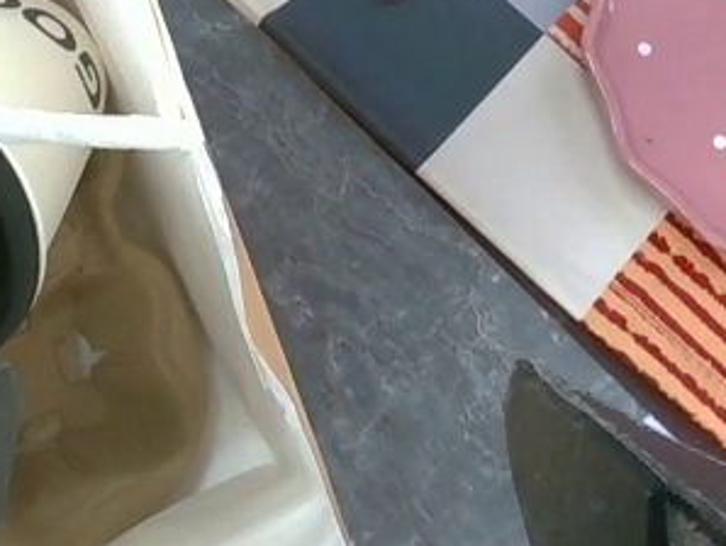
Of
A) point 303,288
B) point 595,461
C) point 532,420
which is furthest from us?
point 303,288

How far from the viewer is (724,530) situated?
0.088 metres

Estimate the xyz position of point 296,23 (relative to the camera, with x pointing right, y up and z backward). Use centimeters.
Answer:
(-2.9, 10.9, -41.3)

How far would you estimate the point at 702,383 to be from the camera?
1.347 ft

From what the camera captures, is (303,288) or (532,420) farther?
(303,288)

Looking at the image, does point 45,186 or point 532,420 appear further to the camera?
point 45,186

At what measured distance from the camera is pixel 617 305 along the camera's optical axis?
41.2cm

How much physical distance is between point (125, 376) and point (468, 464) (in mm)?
146

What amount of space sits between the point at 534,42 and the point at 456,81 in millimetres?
41

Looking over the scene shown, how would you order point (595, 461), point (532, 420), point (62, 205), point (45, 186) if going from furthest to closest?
1. point (62, 205)
2. point (45, 186)
3. point (532, 420)
4. point (595, 461)

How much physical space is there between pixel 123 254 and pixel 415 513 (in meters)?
0.159

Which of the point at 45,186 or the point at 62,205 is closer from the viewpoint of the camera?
the point at 45,186

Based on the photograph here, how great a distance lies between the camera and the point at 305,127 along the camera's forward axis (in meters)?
0.411

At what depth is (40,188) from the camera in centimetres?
22.9

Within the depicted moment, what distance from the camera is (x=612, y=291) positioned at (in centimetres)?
41.5

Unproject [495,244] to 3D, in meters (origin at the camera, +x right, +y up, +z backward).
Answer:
(0.055, 0.012, -0.409)

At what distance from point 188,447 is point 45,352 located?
0.066 meters

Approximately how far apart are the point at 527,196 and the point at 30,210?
247mm

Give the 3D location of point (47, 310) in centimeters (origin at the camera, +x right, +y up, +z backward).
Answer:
(-11.6, -1.4, -34.3)

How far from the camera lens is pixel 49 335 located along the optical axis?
34.5 cm

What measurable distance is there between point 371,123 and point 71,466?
0.615 feet

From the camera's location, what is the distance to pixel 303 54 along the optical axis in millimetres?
407

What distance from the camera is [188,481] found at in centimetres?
36.4
